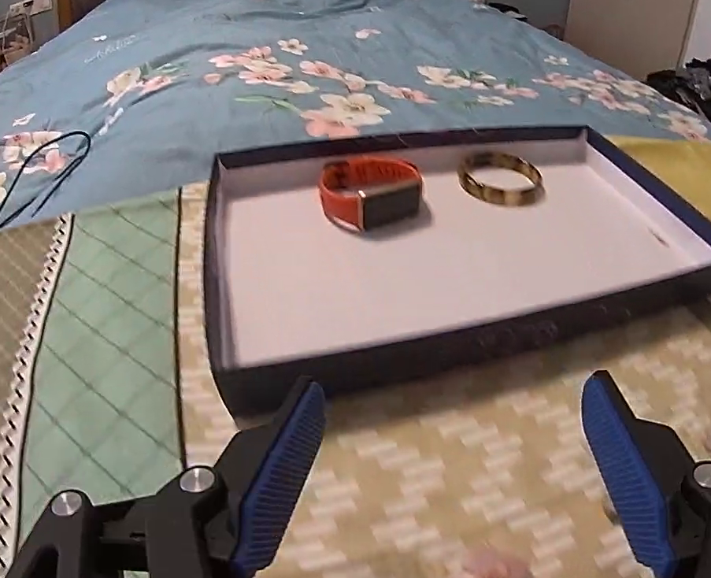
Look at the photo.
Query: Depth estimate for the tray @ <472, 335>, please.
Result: The camera is 195mm from the tray @ <472, 335>.
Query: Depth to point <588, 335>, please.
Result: About 224mm from the camera.
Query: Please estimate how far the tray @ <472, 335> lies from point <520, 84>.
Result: It comes to 775mm.
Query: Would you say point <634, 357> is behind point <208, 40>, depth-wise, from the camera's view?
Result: No
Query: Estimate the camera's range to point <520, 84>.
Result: Approximately 809mm.
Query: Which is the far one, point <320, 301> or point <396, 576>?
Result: Point <320, 301> is further away.
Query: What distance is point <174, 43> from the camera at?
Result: Close to 815mm.
